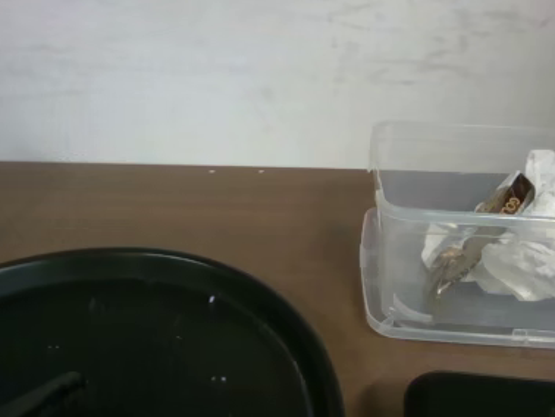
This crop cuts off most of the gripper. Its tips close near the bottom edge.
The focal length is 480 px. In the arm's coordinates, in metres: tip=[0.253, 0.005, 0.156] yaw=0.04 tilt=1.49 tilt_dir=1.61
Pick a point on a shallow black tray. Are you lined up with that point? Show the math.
Shallow black tray: pixel (197, 356)
Spot straight below the gripper: below the picture
Error right in the picture ≈ -0.084 m
Error up in the picture ≈ 0.177 m
Picture right, in the arm's axes = (cos(yaw), sin(yaw)) = (cos(0.04), sin(0.04)) = (0.999, 0.040)
Picture up, in the arm's axes = (-sin(yaw), cos(yaw)) = (-0.040, 0.999)
Move = error right × picture right + error up × picture up = -0.084 × (0.999, 0.040) + 0.177 × (-0.040, 0.999) = (-0.091, 0.173) m
Target = tip + move = (0.253, 0.005) + (-0.091, 0.173) = (0.162, 0.178) m
Distance to move = √((-0.091)² + 0.173²) = 0.195 m
Lined up (within 0.02 m)? 0.195 ≥ 0.02, so no
